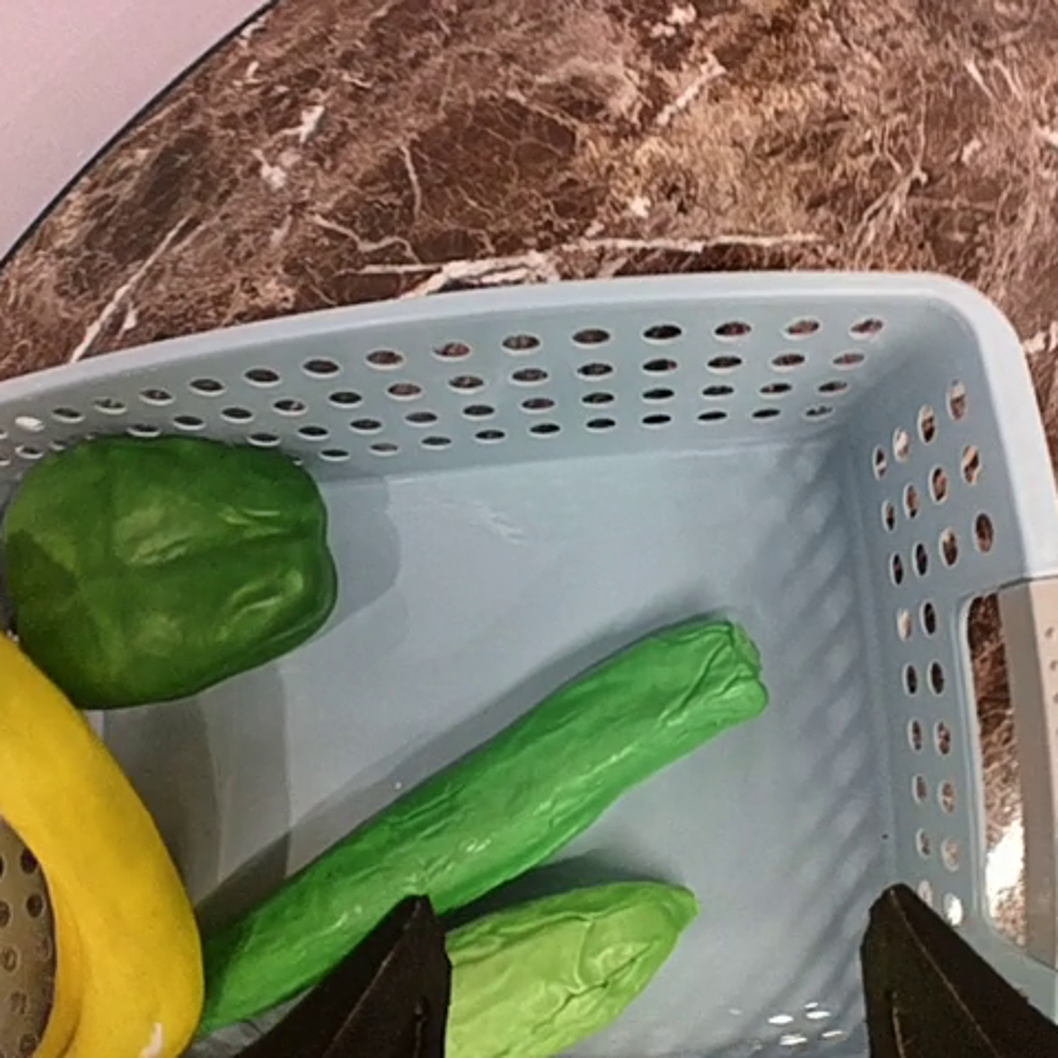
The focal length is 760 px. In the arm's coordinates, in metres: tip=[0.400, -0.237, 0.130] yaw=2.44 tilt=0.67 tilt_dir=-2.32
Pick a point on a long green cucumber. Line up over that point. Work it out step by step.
Long green cucumber: pixel (499, 810)
Where the gripper would land: (641, 827)
Offset right in the picture ≈ -0.035 m
Offset up in the picture ≈ 0.009 m
Picture right, in the arm's axes = (cos(yaw), sin(yaw)) = (cos(2.44), sin(2.44)) = (-0.764, 0.645)
Picture up, in the arm's axes = (-sin(yaw), cos(yaw)) = (-0.645, -0.764)
Move = offset right × picture right + offset up × picture up = -0.035 × (-0.764, 0.645) + 0.009 × (-0.645, -0.764) = (0.021, -0.029) m
Goal = tip + move = (0.400, -0.237) + (0.021, -0.029) = (0.421, -0.266) m
Distance to move = √(0.021² + (-0.029)²) = 0.036 m
Lined up before the move (within 0.02 m)? 0.036 ≥ 0.02, so no
